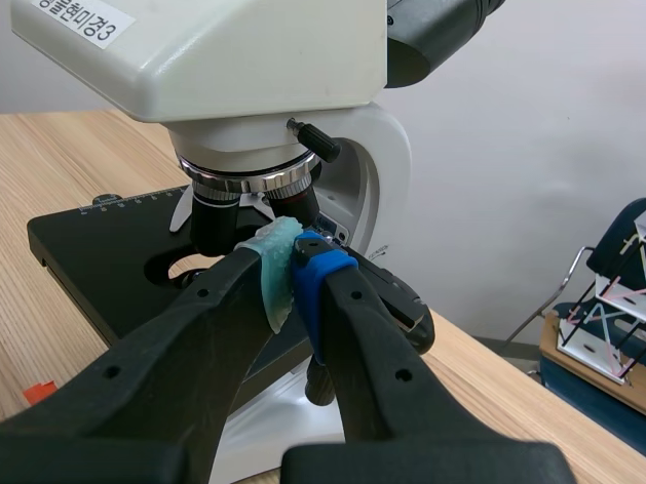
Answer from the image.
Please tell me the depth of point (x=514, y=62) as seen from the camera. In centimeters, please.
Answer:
103.7
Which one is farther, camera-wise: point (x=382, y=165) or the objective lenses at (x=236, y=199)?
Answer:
point (x=382, y=165)
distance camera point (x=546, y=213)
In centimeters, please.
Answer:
123.0
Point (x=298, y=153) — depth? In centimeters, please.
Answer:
18.1
